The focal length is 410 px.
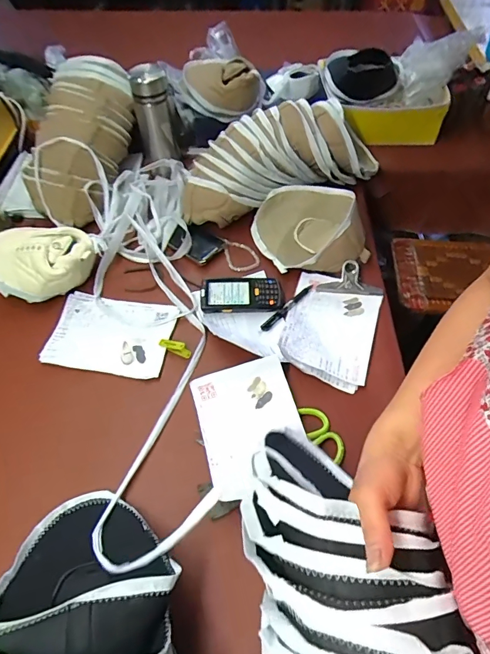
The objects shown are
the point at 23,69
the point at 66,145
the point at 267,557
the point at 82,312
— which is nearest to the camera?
the point at 267,557

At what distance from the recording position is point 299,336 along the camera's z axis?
27.51 inches

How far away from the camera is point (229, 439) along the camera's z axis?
0.600 m

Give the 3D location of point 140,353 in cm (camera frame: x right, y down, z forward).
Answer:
(-18.0, 4.5, 70.7)

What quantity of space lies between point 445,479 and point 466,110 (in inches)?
38.84

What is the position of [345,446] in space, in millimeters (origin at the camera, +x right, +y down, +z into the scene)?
(148, 174, 602)

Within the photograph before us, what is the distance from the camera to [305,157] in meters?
0.809

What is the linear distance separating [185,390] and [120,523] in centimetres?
20.8

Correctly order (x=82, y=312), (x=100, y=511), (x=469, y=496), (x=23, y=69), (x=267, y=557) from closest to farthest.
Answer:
(x=469, y=496), (x=267, y=557), (x=100, y=511), (x=82, y=312), (x=23, y=69)

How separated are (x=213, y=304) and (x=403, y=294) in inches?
20.30

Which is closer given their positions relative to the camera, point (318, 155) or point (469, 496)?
point (469, 496)

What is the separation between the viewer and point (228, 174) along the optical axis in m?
0.810

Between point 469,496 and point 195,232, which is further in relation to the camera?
point 195,232

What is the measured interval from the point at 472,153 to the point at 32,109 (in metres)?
1.095

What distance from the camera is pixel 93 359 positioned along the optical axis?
27.48 inches

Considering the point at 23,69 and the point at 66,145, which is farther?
the point at 23,69

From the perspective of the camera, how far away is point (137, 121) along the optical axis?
38.53 inches

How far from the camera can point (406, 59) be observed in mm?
947

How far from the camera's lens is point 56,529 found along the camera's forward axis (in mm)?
538

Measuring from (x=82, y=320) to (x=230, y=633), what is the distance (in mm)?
541

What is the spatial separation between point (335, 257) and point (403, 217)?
434 mm

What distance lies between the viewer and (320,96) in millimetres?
901

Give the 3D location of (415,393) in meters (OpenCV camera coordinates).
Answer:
(0.169, 0.065, 0.407)
